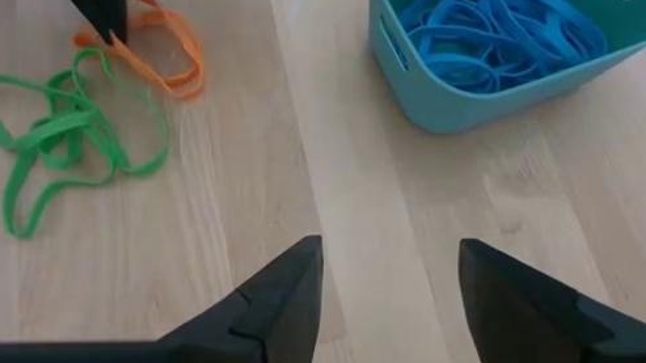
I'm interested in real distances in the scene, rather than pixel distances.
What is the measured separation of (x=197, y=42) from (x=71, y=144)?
0.281ft

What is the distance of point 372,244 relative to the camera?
0.21 meters

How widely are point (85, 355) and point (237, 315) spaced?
32mm

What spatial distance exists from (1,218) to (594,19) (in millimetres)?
339

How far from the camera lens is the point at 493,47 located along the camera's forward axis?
0.23m

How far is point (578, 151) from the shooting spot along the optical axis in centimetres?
24.0

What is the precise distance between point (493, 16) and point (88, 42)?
224mm

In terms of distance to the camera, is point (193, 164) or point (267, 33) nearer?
point (193, 164)

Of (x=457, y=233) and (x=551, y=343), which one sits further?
(x=457, y=233)

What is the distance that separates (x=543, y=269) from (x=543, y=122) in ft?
0.29

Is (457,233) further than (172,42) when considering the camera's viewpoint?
No

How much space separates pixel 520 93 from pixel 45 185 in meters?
0.23

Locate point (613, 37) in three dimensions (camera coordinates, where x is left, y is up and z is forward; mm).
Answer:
(-171, 85, 237)

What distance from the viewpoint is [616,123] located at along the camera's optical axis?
0.25m

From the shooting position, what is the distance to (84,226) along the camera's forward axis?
211 mm

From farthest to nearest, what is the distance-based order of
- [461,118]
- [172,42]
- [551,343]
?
[172,42] > [461,118] > [551,343]

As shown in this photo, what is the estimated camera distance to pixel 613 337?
5.8 centimetres

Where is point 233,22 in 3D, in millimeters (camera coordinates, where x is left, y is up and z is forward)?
(52, 94, 255)

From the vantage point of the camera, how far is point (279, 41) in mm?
252

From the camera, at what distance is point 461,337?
0.663 feet

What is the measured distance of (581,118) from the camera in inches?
9.72

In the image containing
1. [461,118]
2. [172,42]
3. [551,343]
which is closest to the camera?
[551,343]

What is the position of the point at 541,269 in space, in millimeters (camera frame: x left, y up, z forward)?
(-116, -46, 215)
